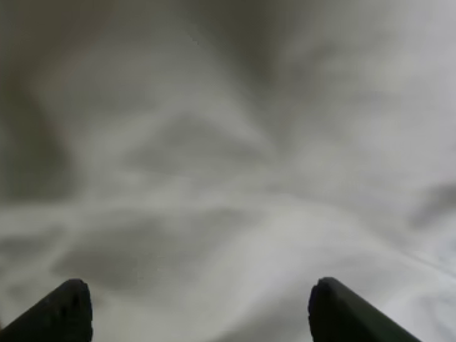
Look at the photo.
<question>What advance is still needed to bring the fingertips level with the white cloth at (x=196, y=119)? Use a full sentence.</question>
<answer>In the pointing direction, the distance still to close between the jaws and the white cloth at (x=196, y=119) is 38 mm.</answer>
